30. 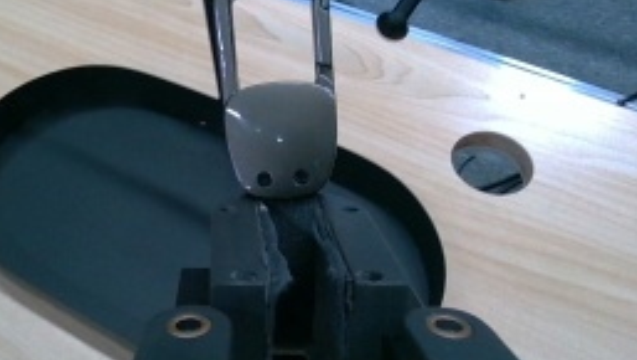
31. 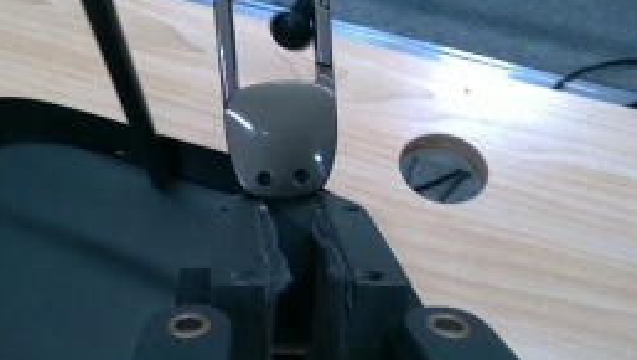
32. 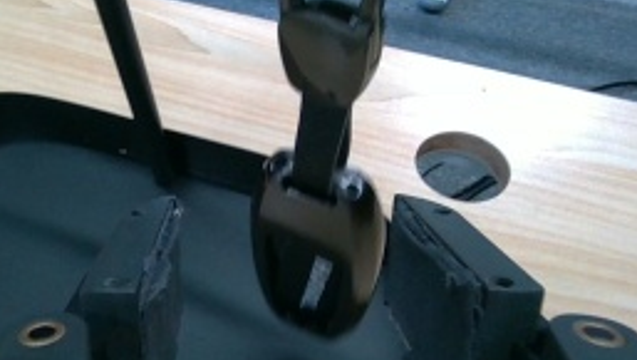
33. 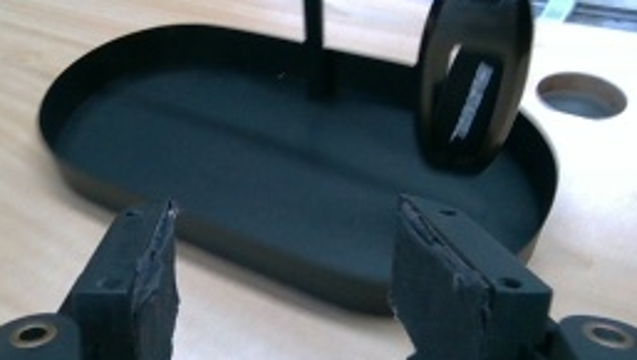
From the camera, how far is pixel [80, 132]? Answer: About 0.341 m
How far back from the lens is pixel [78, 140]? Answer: About 0.335 m
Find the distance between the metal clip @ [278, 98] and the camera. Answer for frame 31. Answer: About 0.116 m
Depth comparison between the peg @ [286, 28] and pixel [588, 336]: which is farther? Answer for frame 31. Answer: Pixel [588, 336]
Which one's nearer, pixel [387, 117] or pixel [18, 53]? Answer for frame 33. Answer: Pixel [387, 117]
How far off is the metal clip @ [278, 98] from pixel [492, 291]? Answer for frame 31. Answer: About 0.201 m
